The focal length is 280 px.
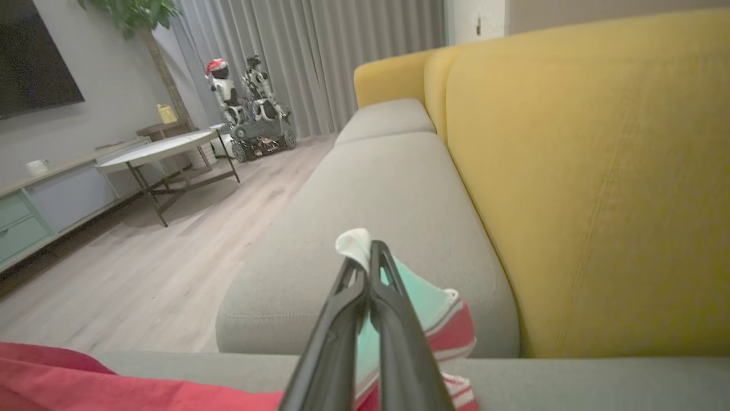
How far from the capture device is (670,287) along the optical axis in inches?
11.87

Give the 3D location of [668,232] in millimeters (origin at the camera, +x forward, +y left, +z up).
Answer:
(271, -308, -4)

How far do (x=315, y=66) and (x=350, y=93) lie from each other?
1.605 feet

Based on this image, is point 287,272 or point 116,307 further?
point 116,307

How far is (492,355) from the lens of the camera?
0.44 meters

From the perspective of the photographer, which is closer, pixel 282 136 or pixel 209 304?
pixel 209 304

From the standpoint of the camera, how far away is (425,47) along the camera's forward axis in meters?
3.02

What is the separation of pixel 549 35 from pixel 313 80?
332.5cm

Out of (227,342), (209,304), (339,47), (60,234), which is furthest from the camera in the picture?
(339,47)

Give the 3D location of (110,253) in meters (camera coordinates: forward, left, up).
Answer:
(1.658, 1.542, -0.147)

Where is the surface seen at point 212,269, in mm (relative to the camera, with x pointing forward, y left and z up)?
(1294, 707, -187)

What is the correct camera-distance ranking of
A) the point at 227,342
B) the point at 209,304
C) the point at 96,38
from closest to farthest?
the point at 227,342, the point at 209,304, the point at 96,38

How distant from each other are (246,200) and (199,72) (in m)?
2.47

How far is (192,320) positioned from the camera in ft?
3.32

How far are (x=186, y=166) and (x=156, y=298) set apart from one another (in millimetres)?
2378

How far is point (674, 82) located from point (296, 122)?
372.5 centimetres

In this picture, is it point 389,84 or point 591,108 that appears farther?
point 389,84

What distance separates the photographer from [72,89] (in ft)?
6.46

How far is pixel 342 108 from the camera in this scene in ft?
11.24

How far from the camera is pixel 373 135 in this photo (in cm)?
147.0

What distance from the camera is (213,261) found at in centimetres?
134.8

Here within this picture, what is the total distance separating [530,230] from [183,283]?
1347mm

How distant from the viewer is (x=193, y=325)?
99.0 cm
